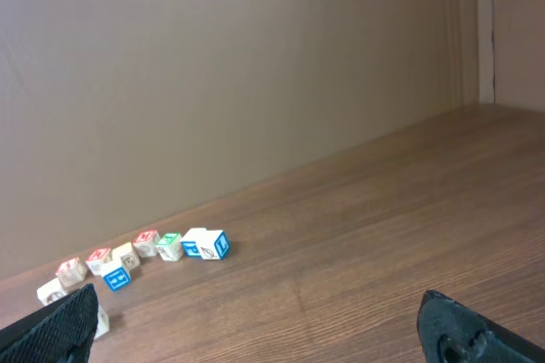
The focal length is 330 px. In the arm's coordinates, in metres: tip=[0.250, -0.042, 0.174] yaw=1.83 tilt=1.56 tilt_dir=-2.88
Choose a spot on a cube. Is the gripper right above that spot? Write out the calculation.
Cube: pixel (169, 245)
Where the gripper would land: below the picture
Offset right in the picture ≈ -0.190 m
Offset up in the picture ≈ 0.325 m
Picture right, in the arm's axes = (cos(yaw), sin(yaw)) = (cos(1.83), sin(1.83)) = (-0.256, 0.967)
Picture up, in the arm's axes = (-sin(yaw), cos(yaw)) = (-0.967, -0.256)
Move = offset right × picture right + offset up × picture up = -0.190 × (-0.256, 0.967) + 0.325 × (-0.967, -0.256) = (-0.266, -0.267) m
New position = tip + move = (0.250, -0.042) + (-0.266, -0.267) = (-0.016, -0.309) m
Length of the move = √((-0.266)² + (-0.267)²) = 0.377 m
Lined up (within 0.02 m)? 0.377 ≥ 0.02, so no
